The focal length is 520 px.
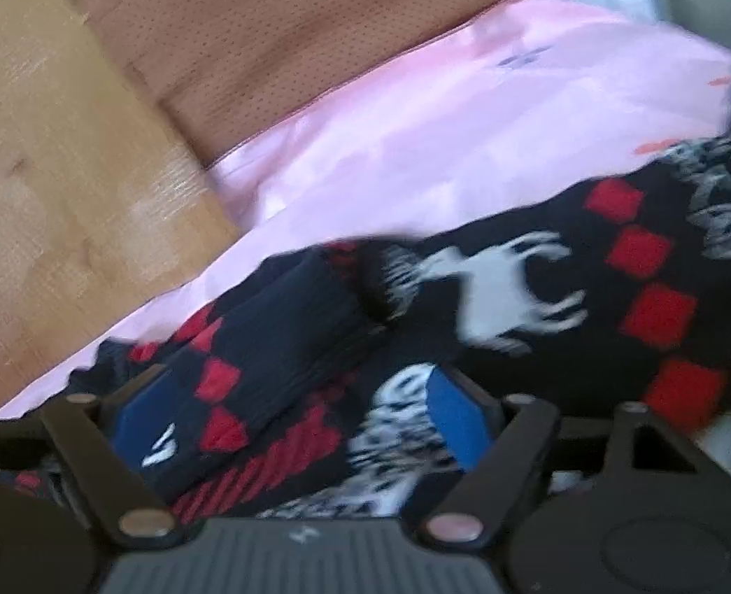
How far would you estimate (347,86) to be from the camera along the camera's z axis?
0.34 meters

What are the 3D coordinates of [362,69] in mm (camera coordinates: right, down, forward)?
(0, -156, 337)

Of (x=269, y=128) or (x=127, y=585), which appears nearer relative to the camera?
(x=127, y=585)

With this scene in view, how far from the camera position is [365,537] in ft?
0.19

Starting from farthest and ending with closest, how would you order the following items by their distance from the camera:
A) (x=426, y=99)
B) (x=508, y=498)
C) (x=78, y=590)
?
(x=426, y=99) > (x=508, y=498) > (x=78, y=590)

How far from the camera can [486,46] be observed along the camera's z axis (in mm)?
332

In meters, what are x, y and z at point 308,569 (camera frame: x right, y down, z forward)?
(-0.006, 0.030, 0.052)

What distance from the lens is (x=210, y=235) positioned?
0.33 metres

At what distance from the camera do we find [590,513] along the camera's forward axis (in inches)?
2.44

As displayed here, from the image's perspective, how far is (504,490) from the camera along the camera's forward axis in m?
0.07

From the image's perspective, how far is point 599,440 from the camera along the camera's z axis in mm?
83

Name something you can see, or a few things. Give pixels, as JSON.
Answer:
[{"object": "brown perforated cushion", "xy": [299, 11]}]

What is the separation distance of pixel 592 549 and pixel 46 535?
0.220ft

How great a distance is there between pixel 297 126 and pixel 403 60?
0.09 metres

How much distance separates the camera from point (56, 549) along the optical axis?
0.05 m

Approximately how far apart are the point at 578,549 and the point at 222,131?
1.077 ft

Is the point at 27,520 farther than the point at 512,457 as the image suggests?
No

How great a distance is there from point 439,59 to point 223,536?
0.34 meters
